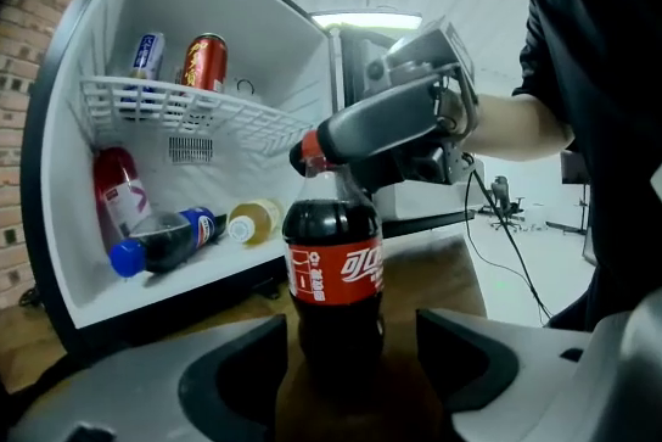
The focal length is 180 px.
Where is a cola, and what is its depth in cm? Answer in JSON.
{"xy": [332, 230], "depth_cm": 8.3}
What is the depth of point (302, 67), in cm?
32.7
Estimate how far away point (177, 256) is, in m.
0.148
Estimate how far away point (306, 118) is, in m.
0.347
